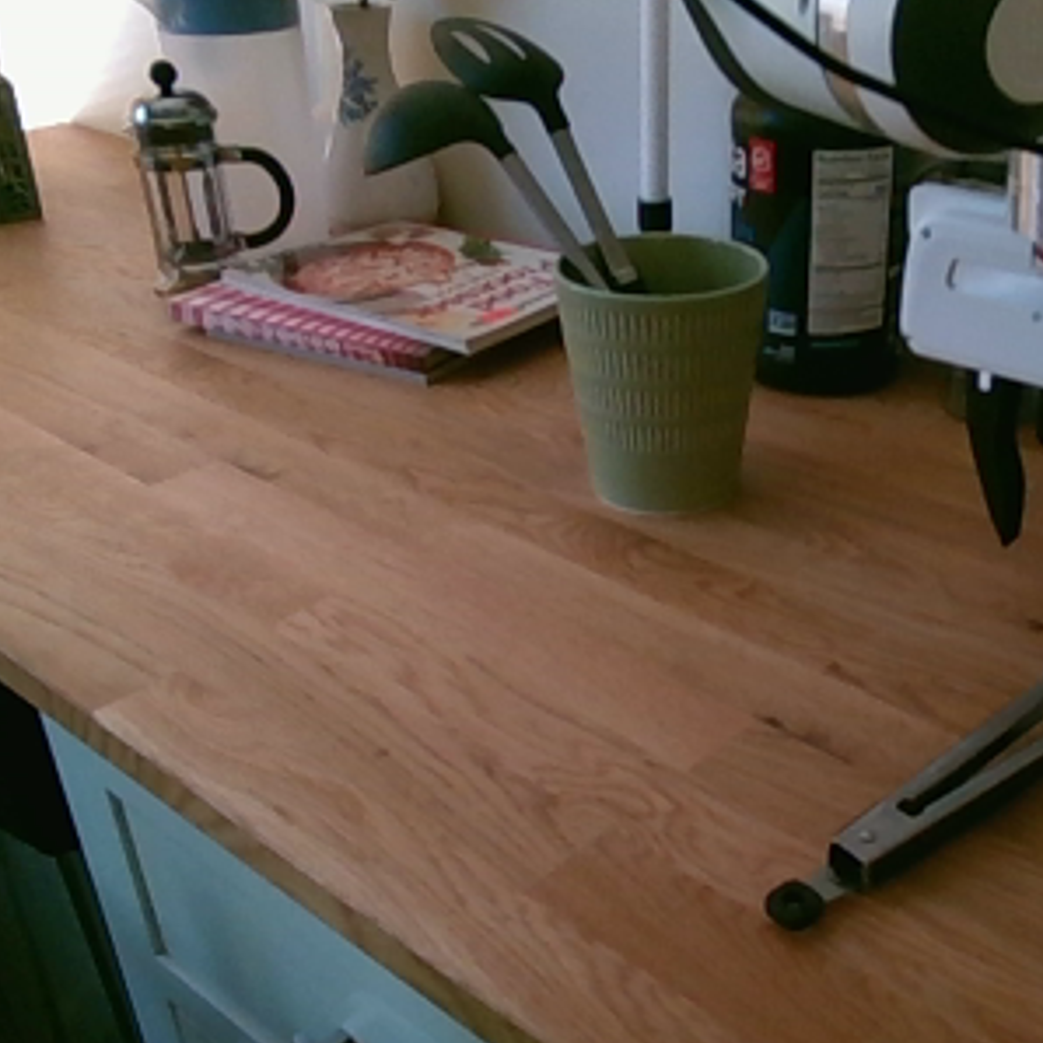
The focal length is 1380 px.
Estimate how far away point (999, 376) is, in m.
0.66
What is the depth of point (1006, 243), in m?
0.61
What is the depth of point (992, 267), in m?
0.63
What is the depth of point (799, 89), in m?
0.54
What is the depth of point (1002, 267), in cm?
62.6
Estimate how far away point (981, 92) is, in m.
0.47
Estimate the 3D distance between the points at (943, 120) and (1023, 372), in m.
0.18
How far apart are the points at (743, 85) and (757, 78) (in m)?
0.02
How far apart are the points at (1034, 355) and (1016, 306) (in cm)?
2.4
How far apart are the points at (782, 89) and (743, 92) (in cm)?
4.0
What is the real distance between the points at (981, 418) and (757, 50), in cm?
21.7
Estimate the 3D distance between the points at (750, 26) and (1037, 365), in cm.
20.0
